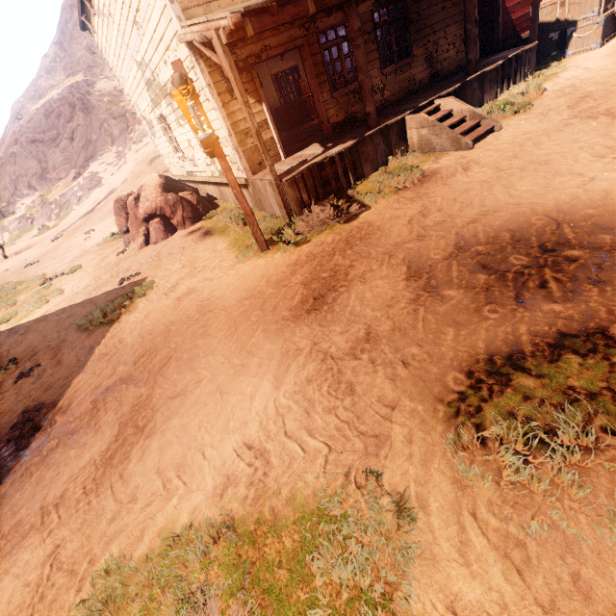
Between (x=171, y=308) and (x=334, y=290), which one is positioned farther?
(x=171, y=308)

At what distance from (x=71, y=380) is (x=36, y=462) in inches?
62.2

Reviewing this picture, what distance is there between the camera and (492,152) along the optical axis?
6.60 metres

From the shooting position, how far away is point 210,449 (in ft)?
10.1

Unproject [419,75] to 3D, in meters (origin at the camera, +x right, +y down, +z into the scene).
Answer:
(3.64, -7.61, 10.09)

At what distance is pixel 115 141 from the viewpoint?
29.7 metres

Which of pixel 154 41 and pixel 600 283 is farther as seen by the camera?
pixel 154 41

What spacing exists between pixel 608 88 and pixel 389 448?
33.3 feet

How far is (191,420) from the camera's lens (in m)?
3.51

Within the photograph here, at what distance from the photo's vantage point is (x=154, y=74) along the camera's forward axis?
9.43 meters

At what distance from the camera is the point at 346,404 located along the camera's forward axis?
2.95 metres

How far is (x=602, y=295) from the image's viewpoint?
2959mm

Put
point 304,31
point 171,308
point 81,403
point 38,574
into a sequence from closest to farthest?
point 38,574, point 81,403, point 171,308, point 304,31

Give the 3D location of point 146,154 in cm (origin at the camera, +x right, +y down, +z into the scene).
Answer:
(-1255, -1195, 2398)

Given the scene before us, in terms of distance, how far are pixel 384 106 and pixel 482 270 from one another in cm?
840

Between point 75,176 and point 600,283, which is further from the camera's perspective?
point 75,176

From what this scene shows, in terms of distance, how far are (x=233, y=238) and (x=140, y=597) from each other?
7.02 metres

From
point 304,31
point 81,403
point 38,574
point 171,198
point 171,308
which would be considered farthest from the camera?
point 171,198

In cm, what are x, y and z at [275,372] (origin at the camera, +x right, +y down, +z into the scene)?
(-38, 76, 361)

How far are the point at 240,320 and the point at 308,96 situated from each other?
1272 cm

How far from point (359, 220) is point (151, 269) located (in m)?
5.72

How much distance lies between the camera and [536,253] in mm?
3695

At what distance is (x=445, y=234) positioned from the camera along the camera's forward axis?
4.73 m
